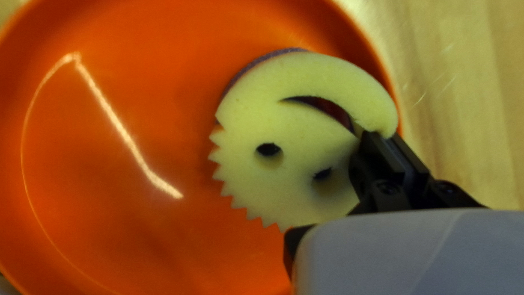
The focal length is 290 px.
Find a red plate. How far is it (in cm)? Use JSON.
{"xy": [109, 65], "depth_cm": 16.0}
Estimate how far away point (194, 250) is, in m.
0.213
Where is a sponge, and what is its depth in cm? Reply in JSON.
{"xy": [300, 137], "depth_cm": 14.8}
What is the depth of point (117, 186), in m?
0.185
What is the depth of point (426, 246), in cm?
6.9
